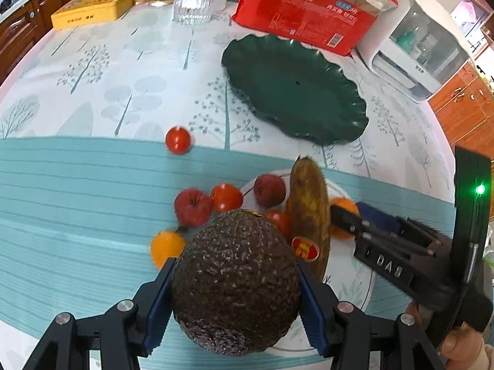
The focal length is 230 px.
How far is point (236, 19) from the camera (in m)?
0.346
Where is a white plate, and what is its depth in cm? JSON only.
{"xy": [350, 278], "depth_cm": 22.3}
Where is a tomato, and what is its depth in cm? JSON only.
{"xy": [226, 196], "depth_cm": 19.9}
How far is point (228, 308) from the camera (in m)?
0.076
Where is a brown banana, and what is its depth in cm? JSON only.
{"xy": [311, 219], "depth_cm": 16.8}
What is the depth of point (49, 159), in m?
0.193
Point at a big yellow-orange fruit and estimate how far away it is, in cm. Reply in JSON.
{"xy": [167, 244], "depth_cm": 17.0}
